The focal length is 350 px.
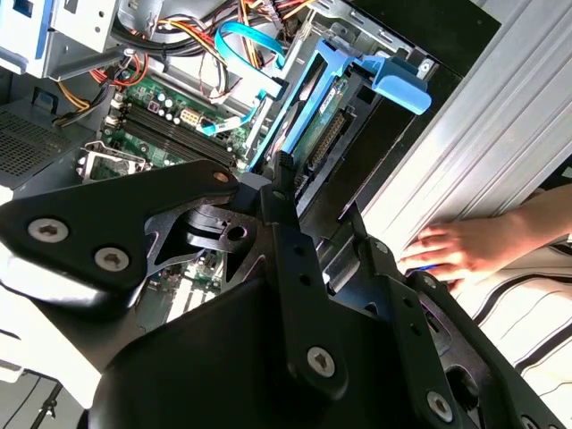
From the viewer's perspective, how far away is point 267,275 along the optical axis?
0.09 meters

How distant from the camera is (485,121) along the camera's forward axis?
42.0cm

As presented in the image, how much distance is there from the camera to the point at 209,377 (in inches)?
2.39

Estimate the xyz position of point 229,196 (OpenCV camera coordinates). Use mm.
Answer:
(-17, -5, 112)

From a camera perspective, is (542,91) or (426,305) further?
(542,91)

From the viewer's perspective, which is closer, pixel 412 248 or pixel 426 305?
pixel 426 305

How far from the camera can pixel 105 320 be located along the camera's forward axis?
0.07m

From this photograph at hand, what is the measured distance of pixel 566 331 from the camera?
1.644 feet

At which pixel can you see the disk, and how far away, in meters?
[308, 94], 0.170 meters

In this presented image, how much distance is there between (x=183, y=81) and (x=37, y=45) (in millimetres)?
176

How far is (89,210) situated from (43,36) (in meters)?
0.22

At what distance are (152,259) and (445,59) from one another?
0.717ft

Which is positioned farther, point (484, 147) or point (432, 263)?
point (432, 263)

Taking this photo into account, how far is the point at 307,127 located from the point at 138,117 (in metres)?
0.30

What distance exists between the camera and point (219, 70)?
0.35 metres

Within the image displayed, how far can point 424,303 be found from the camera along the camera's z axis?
0.376ft

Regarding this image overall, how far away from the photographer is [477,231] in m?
0.47

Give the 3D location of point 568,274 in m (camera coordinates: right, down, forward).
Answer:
(0.450, 0.098, 0.553)
